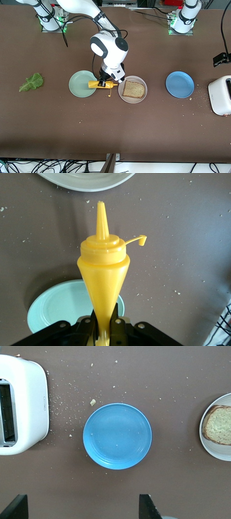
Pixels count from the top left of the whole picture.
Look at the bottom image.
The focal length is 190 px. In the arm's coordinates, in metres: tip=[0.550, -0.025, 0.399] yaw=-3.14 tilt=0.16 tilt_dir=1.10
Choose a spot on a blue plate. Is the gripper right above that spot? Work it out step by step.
Blue plate: pixel (117, 435)
Where the gripper would land: (102, 417)
Error right in the picture ~ 0.045 m
Error up in the picture ~ -0.057 m
Picture right, in the arm's axes = (cos(yaw), sin(yaw)) = (cos(-3.14), sin(-3.14)) = (-1.000, -0.002)
Picture up, in the arm's axes = (-sin(yaw), cos(yaw)) = (0.002, -1.000)
Move = error right * picture right + error up * picture up = 0.045 * (-1.000, -0.002) + (-0.057) * (0.002, -1.000) = (-0.045, 0.057) m
Target = tip + move = (0.550, -0.025) + (-0.045, 0.057) = (0.505, 0.032) m
Distance to move = sqrt((-0.045)**2 + 0.057**2) = 0.073 m
Lined up (within 0.02 m)? 0.073 >= 0.02, so no
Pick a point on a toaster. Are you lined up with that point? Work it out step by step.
Toaster: pixel (17, 405)
Where the gripper would land: (102, 417)
Error right in the picture ~ -0.175 m
Error up in the picture ~ 0.054 m
Picture right, in the arm's axes = (cos(yaw), sin(yaw)) = (cos(-3.14), sin(-3.14)) = (-1.000, -0.002)
Picture up, in the arm's axes = (-sin(yaw), cos(yaw)) = (0.002, -1.000)
Move = error right * picture right + error up * picture up = -0.175 * (-1.000, -0.002) + 0.054 * (0.002, -1.000) = (0.175, -0.054) m
Target = tip + move = (0.550, -0.025) + (0.175, -0.054) = (0.725, -0.079) m
Distance to move = sqrt(0.175**2 + (-0.054)**2) = 0.183 m
Lined up (within 0.02 m)? 0.183 >= 0.02, so no
